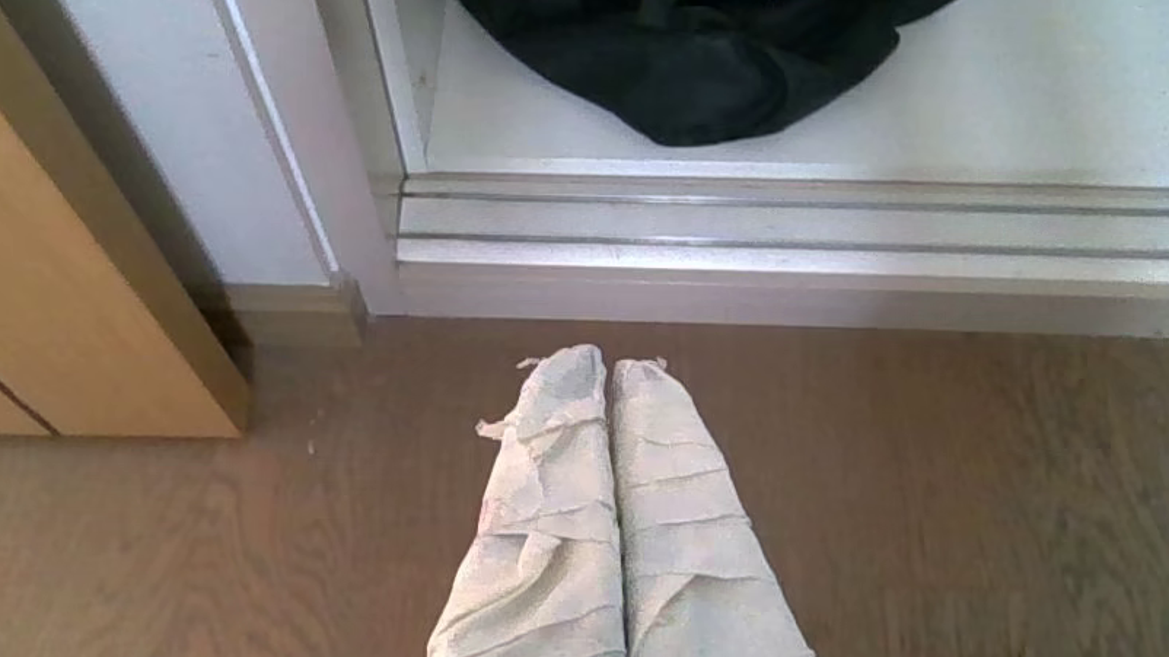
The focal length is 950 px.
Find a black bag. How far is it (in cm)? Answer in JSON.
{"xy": [694, 12], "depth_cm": 72.9}
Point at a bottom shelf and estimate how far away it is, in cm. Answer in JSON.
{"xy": [1102, 64], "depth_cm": 80.8}
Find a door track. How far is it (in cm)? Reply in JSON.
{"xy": [854, 217], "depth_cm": 76.3}
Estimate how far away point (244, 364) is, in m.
0.822
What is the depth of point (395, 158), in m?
0.767
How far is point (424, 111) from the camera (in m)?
0.799
